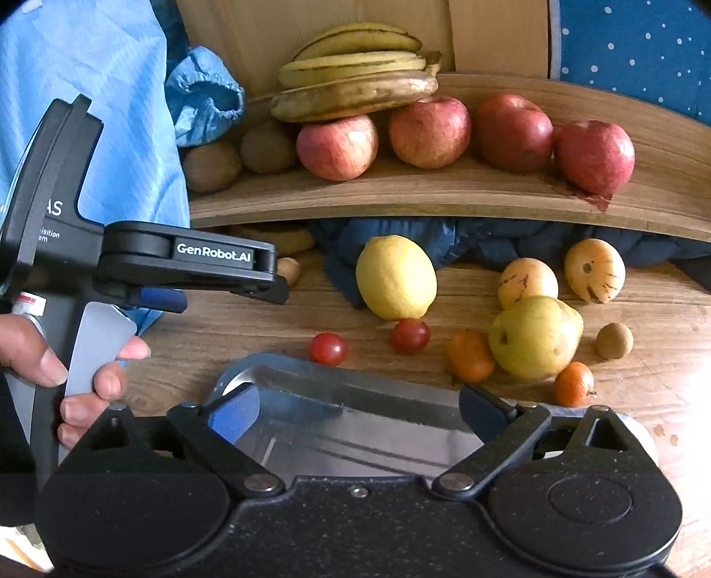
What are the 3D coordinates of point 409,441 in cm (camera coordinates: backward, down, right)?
(-18.6, 8.1, 3.0)

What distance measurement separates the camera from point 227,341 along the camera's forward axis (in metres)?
0.26

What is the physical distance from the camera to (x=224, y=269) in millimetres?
141

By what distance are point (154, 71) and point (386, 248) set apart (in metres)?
0.27

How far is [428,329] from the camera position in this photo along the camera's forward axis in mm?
219

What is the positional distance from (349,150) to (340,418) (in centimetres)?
18.6

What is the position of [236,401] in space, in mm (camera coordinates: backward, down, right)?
(-107, 33, -43)

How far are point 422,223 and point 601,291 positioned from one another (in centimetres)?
14.7

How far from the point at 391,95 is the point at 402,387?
0.19m

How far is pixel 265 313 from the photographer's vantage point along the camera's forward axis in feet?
0.89

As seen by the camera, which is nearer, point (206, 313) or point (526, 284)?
point (526, 284)

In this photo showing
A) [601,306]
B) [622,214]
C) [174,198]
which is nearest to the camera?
[622,214]

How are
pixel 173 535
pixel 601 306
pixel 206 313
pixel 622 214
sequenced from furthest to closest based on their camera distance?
pixel 206 313 > pixel 601 306 > pixel 622 214 > pixel 173 535

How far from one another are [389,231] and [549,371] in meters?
0.15

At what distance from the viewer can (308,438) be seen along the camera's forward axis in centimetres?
19.7

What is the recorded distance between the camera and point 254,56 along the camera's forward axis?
0.811 ft

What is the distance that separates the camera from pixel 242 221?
267 mm

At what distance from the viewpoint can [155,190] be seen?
0.23m

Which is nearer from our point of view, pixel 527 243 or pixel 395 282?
pixel 395 282

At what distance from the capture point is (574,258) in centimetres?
21.4

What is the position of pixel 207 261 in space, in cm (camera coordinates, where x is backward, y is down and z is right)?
(-13.7, -2.0, -6.8)

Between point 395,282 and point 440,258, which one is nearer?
point 395,282

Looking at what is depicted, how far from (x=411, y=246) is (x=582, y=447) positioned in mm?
174
